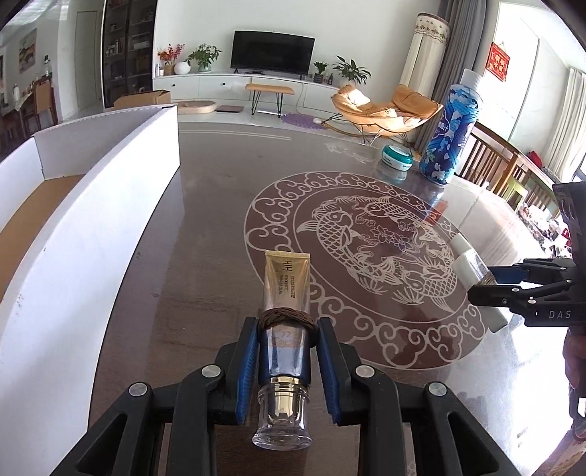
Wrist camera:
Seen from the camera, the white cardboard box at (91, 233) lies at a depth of 133 mm.
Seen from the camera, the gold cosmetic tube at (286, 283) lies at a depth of 138 mm.
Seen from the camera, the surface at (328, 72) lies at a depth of 2353 mm.
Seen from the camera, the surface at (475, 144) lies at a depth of 1742 mm.
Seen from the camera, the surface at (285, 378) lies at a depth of 86 mm.
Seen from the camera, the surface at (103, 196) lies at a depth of 148 mm.
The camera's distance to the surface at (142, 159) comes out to 212 mm.
